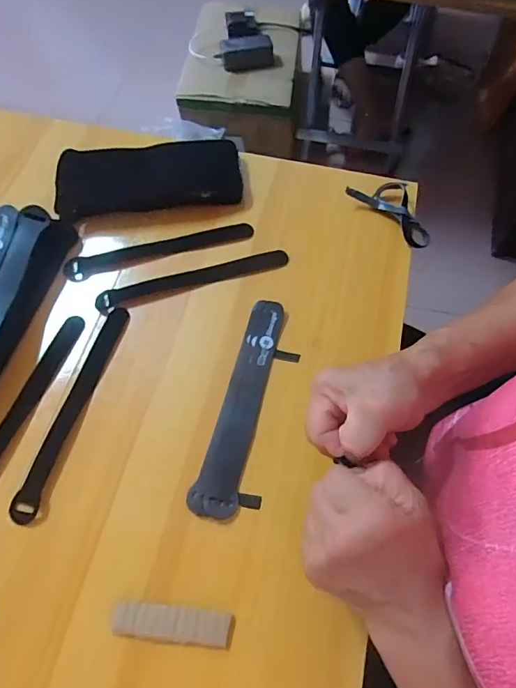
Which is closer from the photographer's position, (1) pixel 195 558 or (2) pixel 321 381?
(2) pixel 321 381

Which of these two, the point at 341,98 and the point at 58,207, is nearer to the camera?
the point at 58,207

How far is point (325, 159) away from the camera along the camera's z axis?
118.3 centimetres

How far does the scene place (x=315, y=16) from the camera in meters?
1.07

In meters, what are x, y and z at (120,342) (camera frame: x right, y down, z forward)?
(-0.131, -0.003, 0.444)

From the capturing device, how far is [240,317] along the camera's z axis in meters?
0.43

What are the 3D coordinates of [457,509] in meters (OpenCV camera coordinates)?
(0.128, 0.105, 0.268)

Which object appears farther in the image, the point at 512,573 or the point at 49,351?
the point at 49,351

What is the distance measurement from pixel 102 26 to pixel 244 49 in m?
0.67

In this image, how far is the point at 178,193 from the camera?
0.49 metres

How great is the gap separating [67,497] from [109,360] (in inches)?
4.87

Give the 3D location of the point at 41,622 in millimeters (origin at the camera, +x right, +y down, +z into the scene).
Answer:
(-154, 202, 347)

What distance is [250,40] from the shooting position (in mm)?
1045

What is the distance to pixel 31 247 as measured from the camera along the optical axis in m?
0.45

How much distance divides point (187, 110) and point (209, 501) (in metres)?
0.99

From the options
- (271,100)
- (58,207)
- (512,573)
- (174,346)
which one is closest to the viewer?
(512,573)

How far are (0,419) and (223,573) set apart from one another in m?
0.24

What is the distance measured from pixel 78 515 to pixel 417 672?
0.898ft

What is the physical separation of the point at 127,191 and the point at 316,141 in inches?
31.43

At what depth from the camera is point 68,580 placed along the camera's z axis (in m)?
0.36

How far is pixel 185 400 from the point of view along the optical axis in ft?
1.34

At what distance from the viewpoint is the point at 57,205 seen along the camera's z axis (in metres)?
0.48

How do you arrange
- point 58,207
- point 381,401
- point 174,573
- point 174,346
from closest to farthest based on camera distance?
point 381,401 < point 174,573 < point 174,346 < point 58,207
